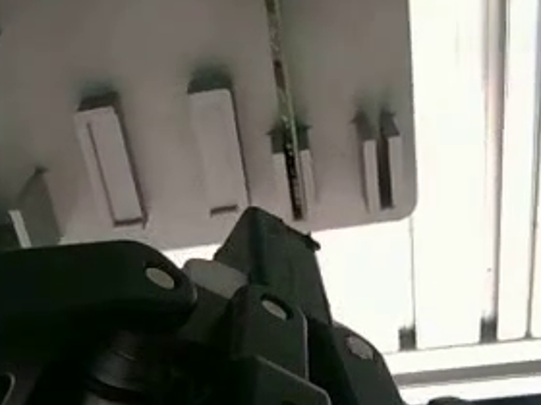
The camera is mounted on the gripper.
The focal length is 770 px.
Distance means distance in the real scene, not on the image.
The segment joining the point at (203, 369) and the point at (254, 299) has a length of 15 mm.
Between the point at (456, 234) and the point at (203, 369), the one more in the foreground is the point at (203, 369).
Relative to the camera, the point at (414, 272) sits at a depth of 368 mm.
